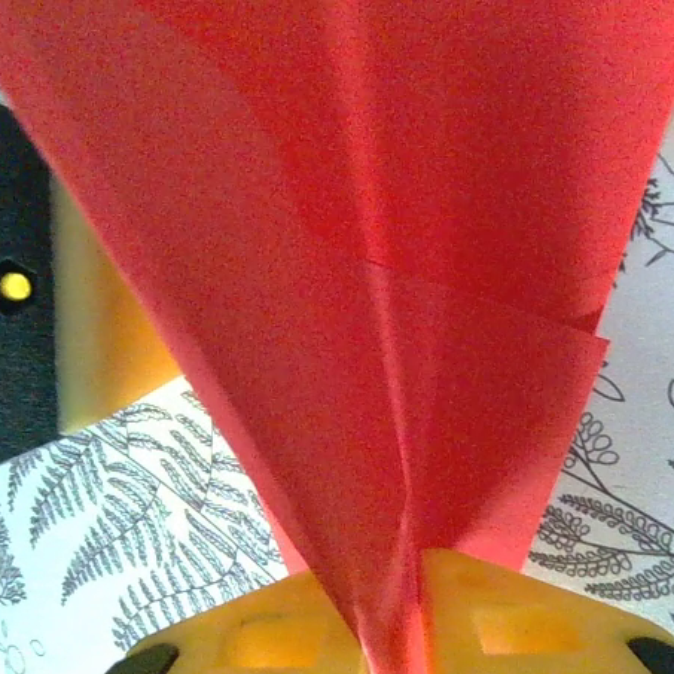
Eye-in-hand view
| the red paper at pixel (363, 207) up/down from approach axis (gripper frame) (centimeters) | up 5 |
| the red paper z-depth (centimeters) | 9 |
